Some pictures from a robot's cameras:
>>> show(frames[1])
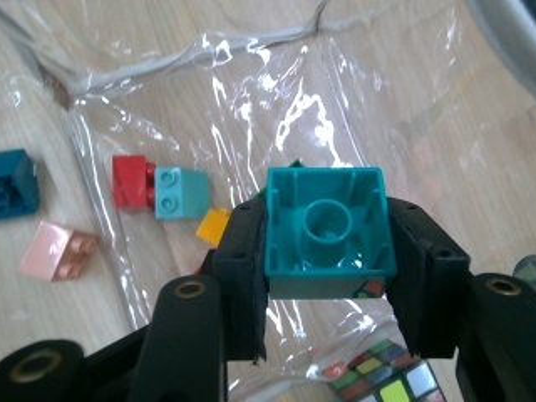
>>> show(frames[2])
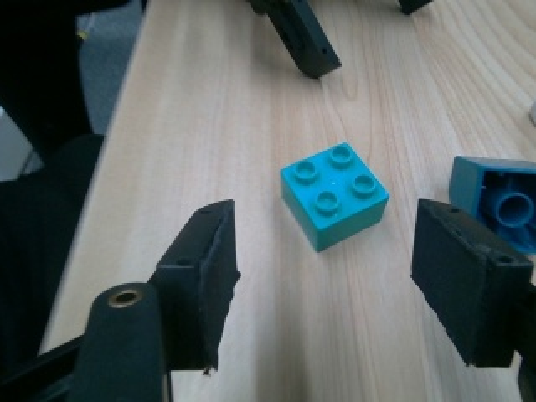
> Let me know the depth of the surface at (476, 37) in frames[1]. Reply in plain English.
About 31 centimetres.
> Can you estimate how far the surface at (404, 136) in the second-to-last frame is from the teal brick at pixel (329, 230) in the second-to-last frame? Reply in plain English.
That's roughly 21 centimetres.
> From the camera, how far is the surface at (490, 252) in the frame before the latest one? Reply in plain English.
Maybe 28 centimetres.
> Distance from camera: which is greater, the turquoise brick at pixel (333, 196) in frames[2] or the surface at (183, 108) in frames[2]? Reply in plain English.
The more distant is the surface at (183, 108) in frames[2].
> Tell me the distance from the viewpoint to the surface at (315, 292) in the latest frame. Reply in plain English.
The camera is 14 centimetres from the surface at (315, 292) in the latest frame.
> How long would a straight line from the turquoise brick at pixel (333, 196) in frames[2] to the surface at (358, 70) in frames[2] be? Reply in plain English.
Looks like 10 centimetres.
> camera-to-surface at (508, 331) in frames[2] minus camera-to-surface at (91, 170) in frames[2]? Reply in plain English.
About -18 centimetres.
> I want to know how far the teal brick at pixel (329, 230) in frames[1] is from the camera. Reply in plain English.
I'd say 11 centimetres.
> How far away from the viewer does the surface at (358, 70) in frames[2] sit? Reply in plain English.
20 centimetres, roughly.
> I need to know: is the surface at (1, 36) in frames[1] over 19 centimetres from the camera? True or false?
true
